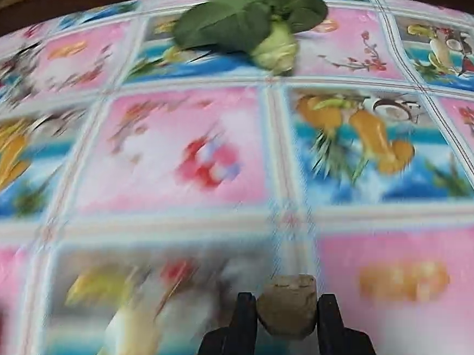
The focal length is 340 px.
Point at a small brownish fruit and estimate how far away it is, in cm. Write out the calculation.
Location: (287, 304)
Opposite edges: (287, 274), (287, 338)
Apparent size = 338 - 274 = 64 px
Actual size ~ 2.4 cm
Depth = focal length * actual size / apparent size = 340 * 2.4 / 64 = 12.8 cm
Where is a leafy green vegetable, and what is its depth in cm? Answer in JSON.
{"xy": [251, 20], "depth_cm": 23.6}
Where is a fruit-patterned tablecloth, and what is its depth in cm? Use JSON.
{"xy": [180, 153], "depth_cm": 19.9}
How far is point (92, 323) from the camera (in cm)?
13.1
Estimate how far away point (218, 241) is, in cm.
16.3
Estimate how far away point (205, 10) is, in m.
0.25
